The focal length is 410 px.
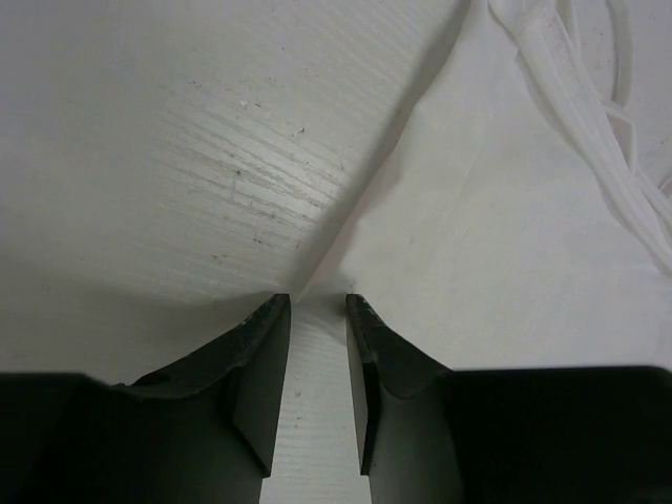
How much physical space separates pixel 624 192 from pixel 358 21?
0.713ft

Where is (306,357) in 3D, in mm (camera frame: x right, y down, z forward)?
(-9, 40, 163)

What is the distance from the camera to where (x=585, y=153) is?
23.6cm

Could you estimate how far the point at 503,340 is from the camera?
22.4 centimetres

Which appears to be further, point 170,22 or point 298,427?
point 298,427

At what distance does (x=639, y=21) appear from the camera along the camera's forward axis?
0.244m

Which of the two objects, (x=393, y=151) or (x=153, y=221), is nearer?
(x=153, y=221)

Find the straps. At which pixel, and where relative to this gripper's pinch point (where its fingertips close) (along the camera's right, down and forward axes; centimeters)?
[588,126], offset (15.5, -9.2, 8.5)

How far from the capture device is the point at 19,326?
0.115 m

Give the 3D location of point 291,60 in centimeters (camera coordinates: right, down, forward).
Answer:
(-1.3, -6.9, 14.2)

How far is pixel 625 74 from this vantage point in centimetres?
24.5

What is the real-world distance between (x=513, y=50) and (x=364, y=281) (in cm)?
13.5

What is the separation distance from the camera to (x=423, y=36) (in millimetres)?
168

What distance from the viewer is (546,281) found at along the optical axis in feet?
0.773

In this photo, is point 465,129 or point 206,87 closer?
point 206,87

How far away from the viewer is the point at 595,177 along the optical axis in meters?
0.245

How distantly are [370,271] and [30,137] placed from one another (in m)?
0.122

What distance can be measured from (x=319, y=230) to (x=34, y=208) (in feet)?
0.297
